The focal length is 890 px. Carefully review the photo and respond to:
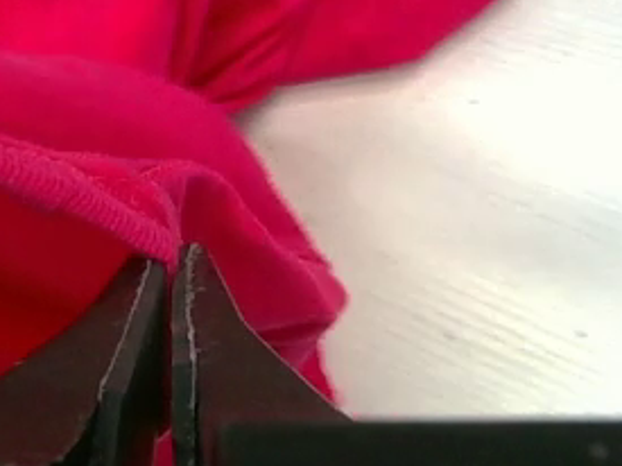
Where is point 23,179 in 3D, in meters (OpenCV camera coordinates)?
(-0.042, -0.008, 0.127)

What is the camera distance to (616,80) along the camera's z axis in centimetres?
31.6

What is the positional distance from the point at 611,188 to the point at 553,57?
0.169 ft

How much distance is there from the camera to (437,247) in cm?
30.8

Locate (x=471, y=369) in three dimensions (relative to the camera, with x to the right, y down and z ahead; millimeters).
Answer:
(51, 43, 296)

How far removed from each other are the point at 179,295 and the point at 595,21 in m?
0.250

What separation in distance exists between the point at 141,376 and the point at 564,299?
230 mm

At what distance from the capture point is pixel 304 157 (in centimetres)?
32.4

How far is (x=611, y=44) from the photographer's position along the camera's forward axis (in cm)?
32.0

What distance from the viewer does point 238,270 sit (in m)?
0.191

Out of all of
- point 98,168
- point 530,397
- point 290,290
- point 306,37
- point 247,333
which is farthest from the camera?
point 306,37

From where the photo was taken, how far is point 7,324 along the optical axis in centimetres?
16.3

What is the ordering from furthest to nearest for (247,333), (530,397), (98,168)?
(530,397) → (98,168) → (247,333)

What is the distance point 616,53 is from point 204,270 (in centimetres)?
23.4

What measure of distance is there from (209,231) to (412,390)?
0.141 m

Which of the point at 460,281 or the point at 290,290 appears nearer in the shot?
the point at 290,290

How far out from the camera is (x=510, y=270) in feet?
0.995

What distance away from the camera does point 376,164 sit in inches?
12.58

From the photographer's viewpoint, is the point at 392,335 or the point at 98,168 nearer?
the point at 98,168

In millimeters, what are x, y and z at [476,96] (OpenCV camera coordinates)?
(58, -49, 321)

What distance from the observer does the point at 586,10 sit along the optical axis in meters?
0.325

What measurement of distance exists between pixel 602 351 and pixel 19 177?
217 mm
